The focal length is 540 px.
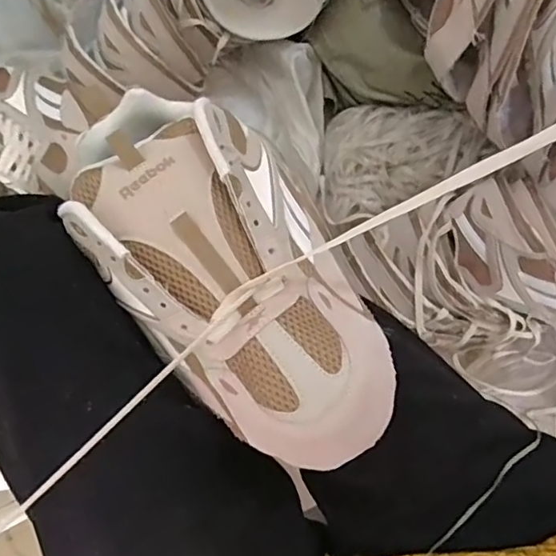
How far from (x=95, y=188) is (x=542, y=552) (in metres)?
0.315

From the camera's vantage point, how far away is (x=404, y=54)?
2.140 ft

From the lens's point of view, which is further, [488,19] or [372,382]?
[488,19]

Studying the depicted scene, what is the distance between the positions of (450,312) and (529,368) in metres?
0.178

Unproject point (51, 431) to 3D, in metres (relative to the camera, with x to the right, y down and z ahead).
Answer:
(-0.117, 0.080, 0.283)

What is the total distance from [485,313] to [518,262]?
0.071m

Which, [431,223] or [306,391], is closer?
[306,391]

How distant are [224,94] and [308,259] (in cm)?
55.3

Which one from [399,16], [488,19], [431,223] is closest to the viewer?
[488,19]

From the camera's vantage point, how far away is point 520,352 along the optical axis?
0.664 m

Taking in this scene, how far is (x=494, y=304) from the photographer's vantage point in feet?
1.883

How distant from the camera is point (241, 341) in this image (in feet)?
0.958

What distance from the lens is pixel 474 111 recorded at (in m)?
0.566

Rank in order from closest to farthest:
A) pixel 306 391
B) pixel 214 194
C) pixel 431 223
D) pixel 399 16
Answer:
1. pixel 306 391
2. pixel 214 194
3. pixel 431 223
4. pixel 399 16

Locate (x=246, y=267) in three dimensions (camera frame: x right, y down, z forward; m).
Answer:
(-0.017, -0.006, 0.298)

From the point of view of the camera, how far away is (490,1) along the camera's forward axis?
494 millimetres

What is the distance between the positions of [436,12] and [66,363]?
47.9 centimetres

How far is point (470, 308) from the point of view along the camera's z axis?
22.57 inches

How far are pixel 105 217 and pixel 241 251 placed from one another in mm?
76

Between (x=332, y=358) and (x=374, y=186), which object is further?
(x=374, y=186)

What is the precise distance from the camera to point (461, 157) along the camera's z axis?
0.674 m

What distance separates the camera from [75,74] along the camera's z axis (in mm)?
640

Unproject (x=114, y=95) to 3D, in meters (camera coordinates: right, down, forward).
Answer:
(-0.195, -0.217, 0.649)
